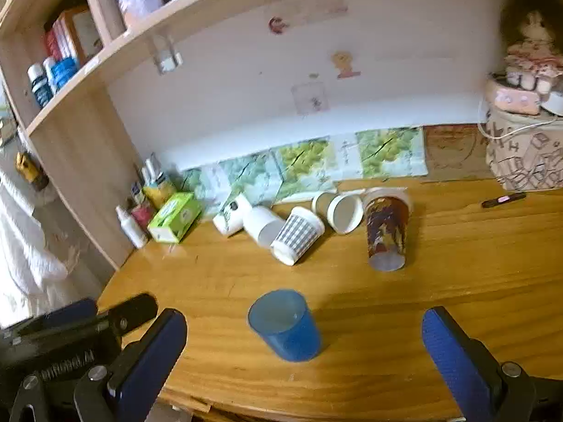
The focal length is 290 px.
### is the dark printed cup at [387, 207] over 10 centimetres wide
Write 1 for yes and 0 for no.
0

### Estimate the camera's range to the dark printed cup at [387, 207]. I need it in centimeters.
43.4 centimetres

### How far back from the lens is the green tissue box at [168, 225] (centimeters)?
61.9 centimetres

